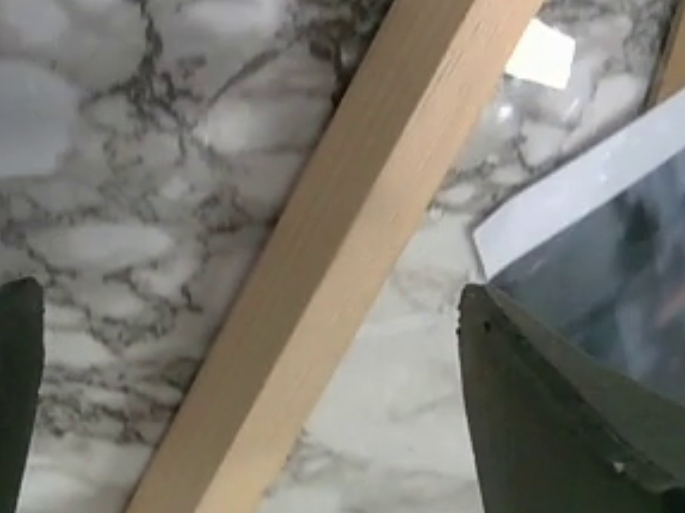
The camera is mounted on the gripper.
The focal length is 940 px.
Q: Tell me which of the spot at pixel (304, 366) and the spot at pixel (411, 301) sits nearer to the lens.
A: the spot at pixel (304, 366)
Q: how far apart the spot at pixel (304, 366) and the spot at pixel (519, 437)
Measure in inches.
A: approximately 3.0 inches
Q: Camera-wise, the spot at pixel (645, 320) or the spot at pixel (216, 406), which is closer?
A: the spot at pixel (216, 406)
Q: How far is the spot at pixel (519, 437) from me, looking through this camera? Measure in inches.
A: approximately 4.5 inches
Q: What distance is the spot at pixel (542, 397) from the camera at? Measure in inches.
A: approximately 4.0 inches
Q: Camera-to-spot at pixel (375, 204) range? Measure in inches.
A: approximately 6.8 inches
